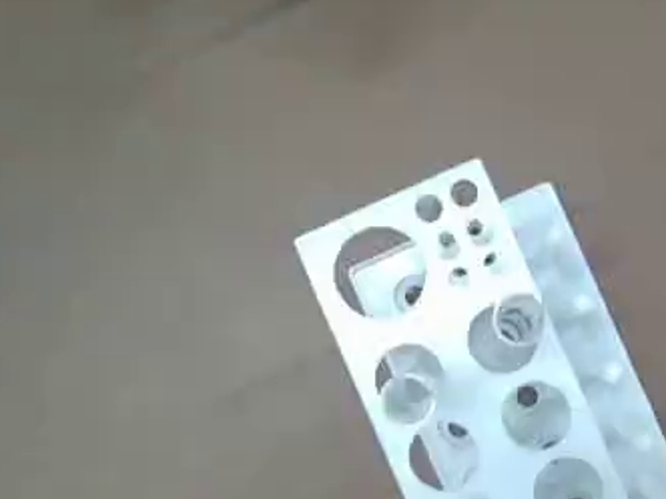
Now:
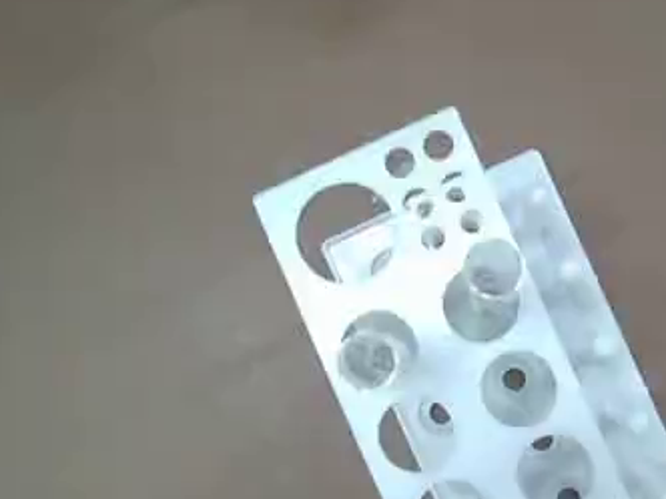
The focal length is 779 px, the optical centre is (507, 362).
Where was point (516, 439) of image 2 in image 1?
[532, 460]
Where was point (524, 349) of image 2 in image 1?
[541, 380]
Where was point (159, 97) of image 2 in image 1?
[194, 130]
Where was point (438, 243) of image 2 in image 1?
[463, 282]
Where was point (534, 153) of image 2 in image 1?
[547, 185]
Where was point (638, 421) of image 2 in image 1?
[644, 441]
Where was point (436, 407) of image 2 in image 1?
[454, 425]
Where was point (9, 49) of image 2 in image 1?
[53, 85]
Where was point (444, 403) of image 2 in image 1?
[461, 421]
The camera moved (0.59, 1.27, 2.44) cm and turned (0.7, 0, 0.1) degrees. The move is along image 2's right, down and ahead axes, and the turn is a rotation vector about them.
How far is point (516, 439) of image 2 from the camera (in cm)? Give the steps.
In image 1: (532, 460)
Lens distortion: small
Corrected for the turn = (532, 460) rotated by (-0.7, 0, -0.1) degrees = (532, 470)
Shift in y = 470 − 439 = 31 px
Pixels from centre = 470 − 362 = 108 px
Depth = (focal length × move down − pixels from centre × move ahead) ÷ shift = (779 × 1.27 − 108 × 2.44) ÷ 31 = (989.33 − 263.52) ÷ 31 = 725.81 ÷ 31 = 23.4 cm
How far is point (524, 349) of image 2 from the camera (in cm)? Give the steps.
In image 1: (541, 380)
Lens distortion: small
Corrected for the turn = (541, 380) rotated by (-0.7, 0, -0.1) degrees = (541, 389)
Shift in y = 389 − 349 = 40 px
Pixels from centre = 389 − 362 = 27 px
Depth = (focal length × move down − pixels from centre × move ahead) ÷ shift = (779 × 1.27 − 27 × 2.44) ÷ 40 = (989.33 − 65.88) ÷ 40 = 923.45 ÷ 40 = 23.1 cm
